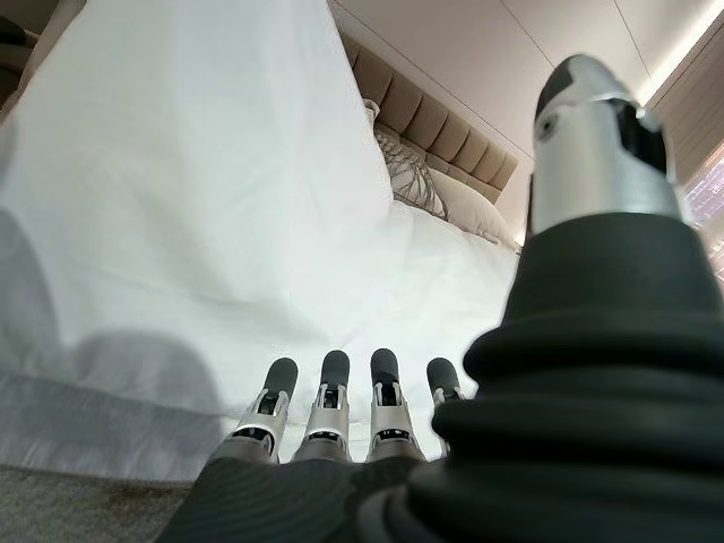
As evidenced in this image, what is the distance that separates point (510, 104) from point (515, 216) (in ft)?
3.339

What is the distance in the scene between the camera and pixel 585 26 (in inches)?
76.51

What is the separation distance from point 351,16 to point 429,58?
46.0cm

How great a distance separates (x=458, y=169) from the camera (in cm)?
198.7

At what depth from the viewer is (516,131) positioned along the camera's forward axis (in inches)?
89.47

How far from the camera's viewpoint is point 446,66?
5.773ft

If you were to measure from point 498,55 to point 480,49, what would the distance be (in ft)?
0.456

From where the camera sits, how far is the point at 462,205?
1.645m

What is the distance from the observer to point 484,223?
1.741 m

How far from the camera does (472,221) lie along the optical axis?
1.675m

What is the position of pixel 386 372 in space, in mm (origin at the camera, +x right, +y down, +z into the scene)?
(10, 41, 154)

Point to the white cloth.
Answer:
(191, 227)

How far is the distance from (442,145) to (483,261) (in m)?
1.278

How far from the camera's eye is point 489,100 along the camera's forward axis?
2.015 metres

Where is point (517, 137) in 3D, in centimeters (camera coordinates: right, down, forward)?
(101.1, -94.3, 230.3)
